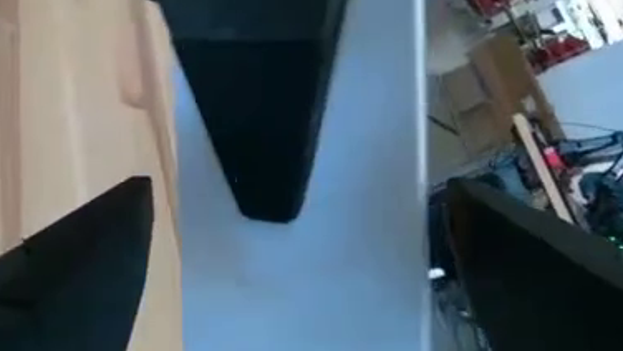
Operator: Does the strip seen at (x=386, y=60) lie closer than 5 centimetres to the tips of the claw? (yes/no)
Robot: yes
